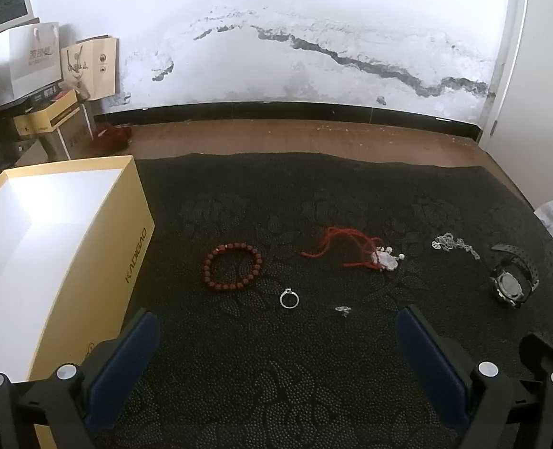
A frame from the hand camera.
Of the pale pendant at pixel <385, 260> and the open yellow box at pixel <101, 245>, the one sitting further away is the pale pendant.
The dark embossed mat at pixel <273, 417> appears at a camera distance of 20.7 centimeters.
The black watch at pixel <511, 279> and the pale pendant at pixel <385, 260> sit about 18.6 centimeters from each other.
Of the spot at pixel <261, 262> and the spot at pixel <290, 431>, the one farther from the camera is the spot at pixel <261, 262>.
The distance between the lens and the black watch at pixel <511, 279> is 28.4 centimeters.
